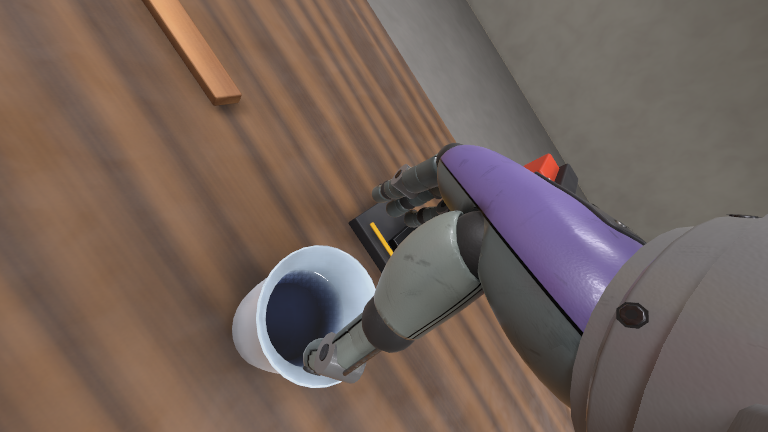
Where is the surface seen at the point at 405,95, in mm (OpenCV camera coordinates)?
(41, -228, 523)

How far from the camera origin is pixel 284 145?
1.023ft

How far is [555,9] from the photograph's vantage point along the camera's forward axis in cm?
405.3

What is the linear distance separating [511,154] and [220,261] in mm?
3480

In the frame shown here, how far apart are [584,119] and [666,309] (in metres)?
5.59

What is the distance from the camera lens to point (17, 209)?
17.2 centimetres

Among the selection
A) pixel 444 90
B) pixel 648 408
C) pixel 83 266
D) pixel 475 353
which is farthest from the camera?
pixel 444 90

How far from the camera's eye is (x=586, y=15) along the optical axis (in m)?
3.90

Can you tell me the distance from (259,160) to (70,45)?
0.519 ft

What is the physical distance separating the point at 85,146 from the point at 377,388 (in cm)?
31.7

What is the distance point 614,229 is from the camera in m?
0.06

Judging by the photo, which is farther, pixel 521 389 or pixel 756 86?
pixel 756 86

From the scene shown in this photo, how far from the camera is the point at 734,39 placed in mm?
3287

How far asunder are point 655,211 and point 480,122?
3.67 metres

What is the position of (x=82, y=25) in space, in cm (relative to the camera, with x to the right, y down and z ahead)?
(-25.1, -15.9, 23.0)

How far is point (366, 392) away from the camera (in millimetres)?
267

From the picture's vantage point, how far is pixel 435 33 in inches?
122.33

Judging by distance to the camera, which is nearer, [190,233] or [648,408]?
[648,408]

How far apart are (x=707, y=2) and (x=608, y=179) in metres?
2.32

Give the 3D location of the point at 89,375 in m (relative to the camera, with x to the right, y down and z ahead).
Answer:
(-0.176, 0.095, 0.165)

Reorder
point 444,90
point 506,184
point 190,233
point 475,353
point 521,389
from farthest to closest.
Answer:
point 444,90 → point 521,389 → point 475,353 → point 190,233 → point 506,184

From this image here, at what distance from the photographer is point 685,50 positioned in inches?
138.98

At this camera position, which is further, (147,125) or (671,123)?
(671,123)
